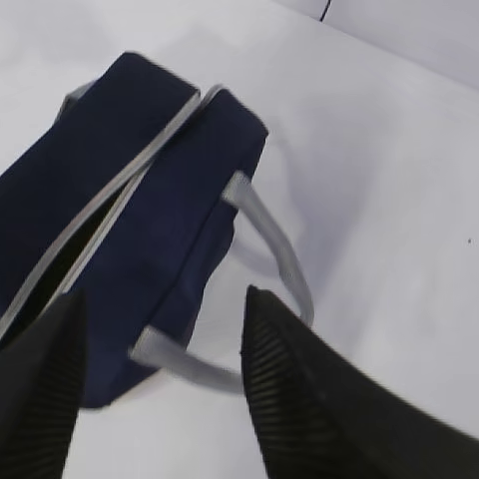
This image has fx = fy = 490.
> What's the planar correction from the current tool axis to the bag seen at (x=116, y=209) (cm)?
2.4 centimeters left and 3.4 centimeters down
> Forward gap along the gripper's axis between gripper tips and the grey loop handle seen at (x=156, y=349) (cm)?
11.6 centimeters
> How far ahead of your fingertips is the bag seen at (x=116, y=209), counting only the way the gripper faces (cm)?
15.4 centimeters
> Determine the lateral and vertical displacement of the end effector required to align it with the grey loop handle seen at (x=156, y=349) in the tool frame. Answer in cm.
0.2 centimeters left and 10.2 centimeters down
